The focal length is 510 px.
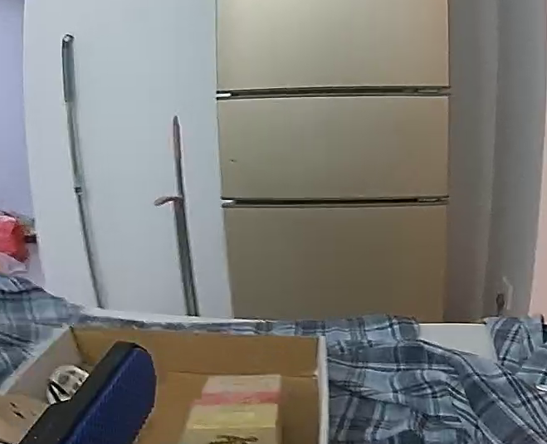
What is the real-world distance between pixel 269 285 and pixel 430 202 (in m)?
0.427

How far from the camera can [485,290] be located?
165.4 cm

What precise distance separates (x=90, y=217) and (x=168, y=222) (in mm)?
322

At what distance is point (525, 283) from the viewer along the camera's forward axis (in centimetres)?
126.0

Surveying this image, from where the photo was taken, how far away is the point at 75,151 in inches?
69.64

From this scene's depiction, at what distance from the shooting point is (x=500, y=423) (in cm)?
28.4

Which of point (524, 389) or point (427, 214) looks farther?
point (427, 214)

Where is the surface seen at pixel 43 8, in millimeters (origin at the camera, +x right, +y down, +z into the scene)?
(-894, -770, 1661)

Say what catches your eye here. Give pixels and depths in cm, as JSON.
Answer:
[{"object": "gold fridge", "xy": [332, 44], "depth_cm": 105.9}]

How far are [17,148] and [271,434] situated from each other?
144.83 inches

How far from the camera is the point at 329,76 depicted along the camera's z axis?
3.540 feet

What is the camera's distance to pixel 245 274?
123.0 cm

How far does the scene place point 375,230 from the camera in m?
1.143

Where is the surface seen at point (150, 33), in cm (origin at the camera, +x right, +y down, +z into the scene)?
(-43.6, -62.8, 162.6)

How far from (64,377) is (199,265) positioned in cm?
141.6

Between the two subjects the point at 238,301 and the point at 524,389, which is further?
the point at 238,301

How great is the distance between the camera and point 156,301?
188.5 cm

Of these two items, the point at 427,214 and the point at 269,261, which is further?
the point at 269,261
